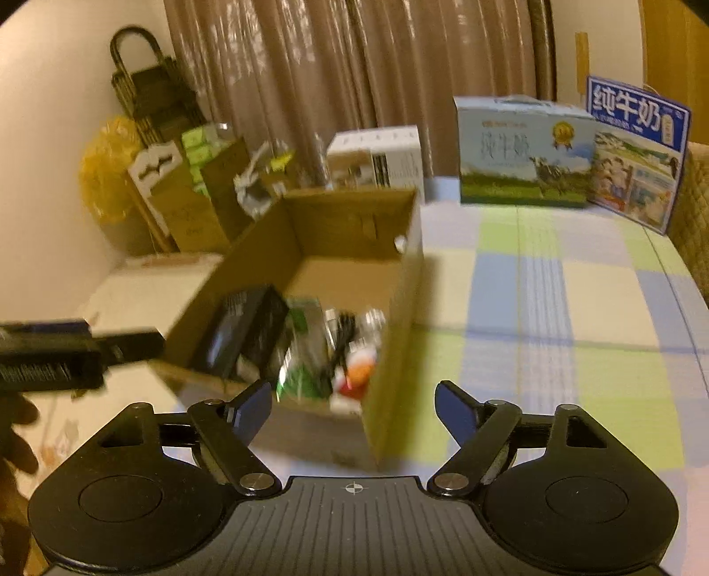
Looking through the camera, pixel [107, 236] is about 49.6 in away.
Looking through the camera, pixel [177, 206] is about 42.3 in away.
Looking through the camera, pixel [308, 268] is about 21.4 in away.
